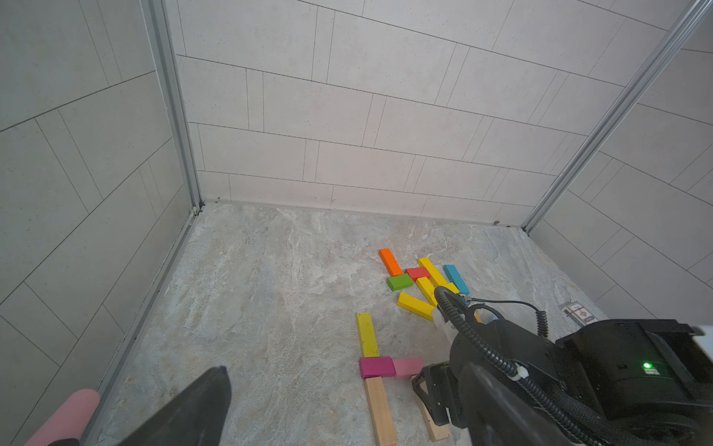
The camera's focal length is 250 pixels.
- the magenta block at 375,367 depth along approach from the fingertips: 22.4cm
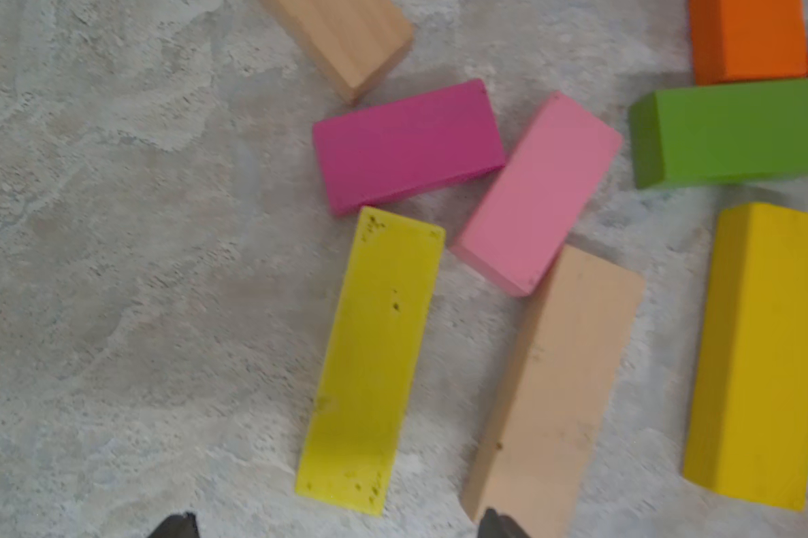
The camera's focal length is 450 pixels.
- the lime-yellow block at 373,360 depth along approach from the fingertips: 5.2cm
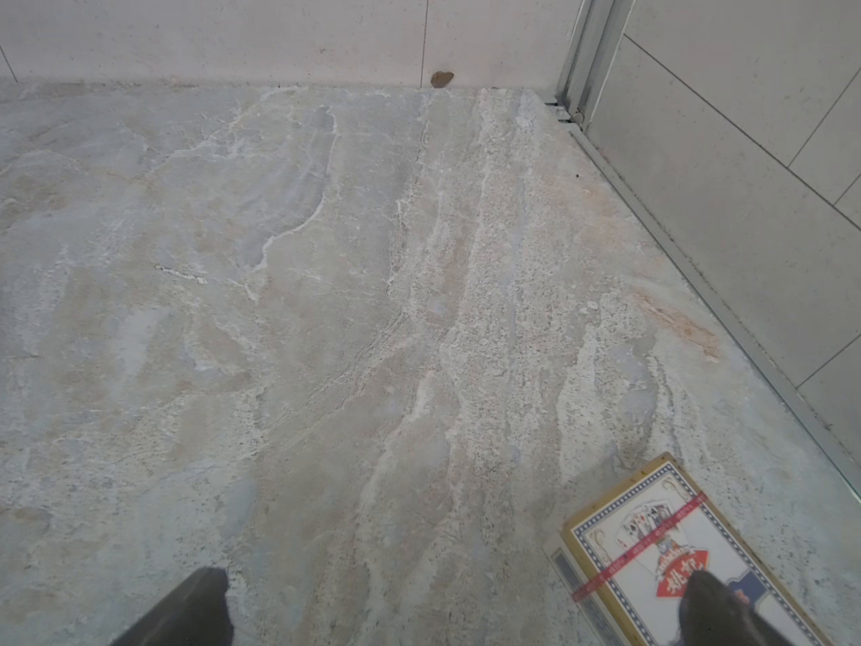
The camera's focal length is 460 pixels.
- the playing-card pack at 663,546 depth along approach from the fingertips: 4.9cm
